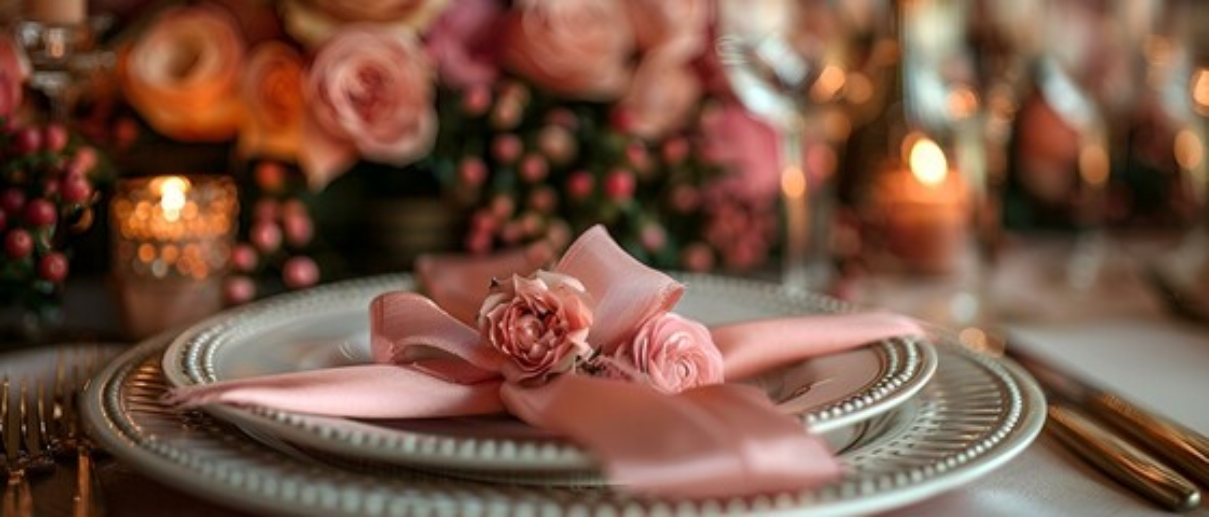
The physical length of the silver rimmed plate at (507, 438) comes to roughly 25cm.
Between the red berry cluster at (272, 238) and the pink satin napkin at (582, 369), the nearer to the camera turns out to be the pink satin napkin.
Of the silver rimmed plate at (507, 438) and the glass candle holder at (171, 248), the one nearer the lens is the silver rimmed plate.
